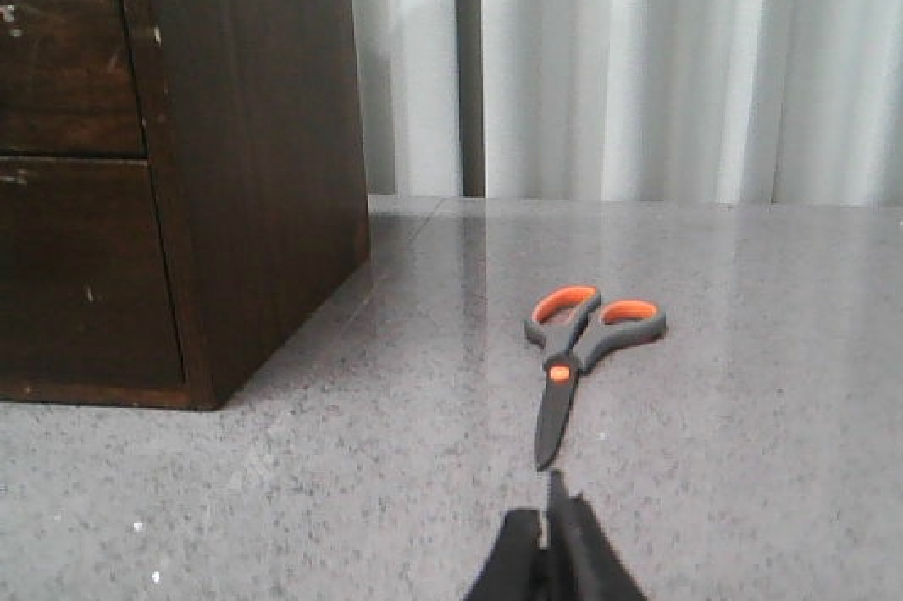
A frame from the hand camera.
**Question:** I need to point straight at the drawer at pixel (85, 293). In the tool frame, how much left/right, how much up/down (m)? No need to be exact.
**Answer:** Left: 0.20 m, down: 0.04 m

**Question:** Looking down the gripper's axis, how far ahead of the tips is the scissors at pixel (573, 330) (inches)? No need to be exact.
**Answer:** Roughly 13 in

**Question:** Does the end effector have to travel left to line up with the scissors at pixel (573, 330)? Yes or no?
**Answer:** No

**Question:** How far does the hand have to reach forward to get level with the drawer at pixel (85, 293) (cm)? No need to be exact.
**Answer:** Roughly 24 cm

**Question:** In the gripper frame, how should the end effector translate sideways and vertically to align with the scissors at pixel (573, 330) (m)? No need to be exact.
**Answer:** Right: 0.01 m, down: 0.08 m

